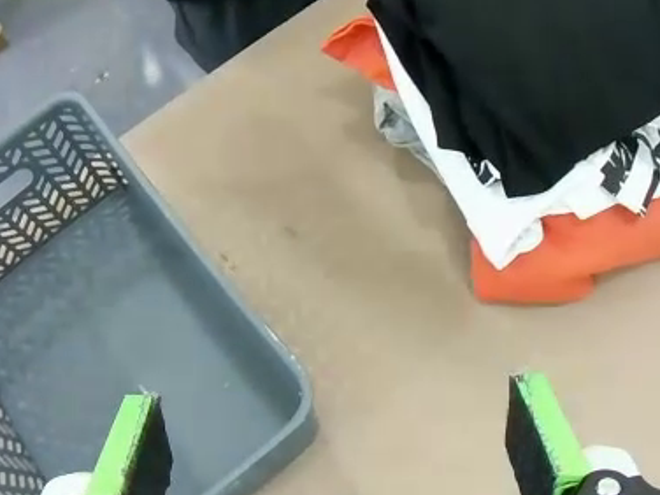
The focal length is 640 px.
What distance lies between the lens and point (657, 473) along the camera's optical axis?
0.40m

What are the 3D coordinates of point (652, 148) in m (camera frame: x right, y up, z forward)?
(0.232, 0.068, 0.411)

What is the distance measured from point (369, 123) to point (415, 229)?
109mm

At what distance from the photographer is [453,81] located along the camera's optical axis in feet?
1.25

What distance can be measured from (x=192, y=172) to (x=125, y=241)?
0.277ft

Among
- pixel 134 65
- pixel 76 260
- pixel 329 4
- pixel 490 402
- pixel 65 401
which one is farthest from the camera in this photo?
pixel 134 65

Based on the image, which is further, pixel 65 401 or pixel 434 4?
pixel 65 401

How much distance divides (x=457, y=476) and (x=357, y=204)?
22.9 centimetres

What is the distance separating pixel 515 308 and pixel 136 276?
30.5 cm

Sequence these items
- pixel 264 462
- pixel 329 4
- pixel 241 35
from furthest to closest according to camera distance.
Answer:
pixel 241 35 → pixel 329 4 → pixel 264 462

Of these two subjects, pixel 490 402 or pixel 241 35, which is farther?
pixel 241 35

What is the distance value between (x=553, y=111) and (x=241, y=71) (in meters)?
0.33

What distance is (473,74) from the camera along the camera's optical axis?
0.36 metres

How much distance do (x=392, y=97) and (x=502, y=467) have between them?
0.959 ft

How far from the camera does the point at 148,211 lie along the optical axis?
526mm

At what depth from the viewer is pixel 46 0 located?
1.97 metres

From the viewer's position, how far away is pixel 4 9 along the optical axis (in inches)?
78.34

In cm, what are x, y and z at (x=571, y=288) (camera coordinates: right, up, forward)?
(17.2, -3.1, 43.0)

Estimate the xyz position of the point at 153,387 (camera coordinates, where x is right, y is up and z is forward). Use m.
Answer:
(-0.136, -0.109, 0.471)

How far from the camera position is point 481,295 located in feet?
1.50

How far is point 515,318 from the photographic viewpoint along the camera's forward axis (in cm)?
46.4

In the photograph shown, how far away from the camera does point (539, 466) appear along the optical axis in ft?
0.37
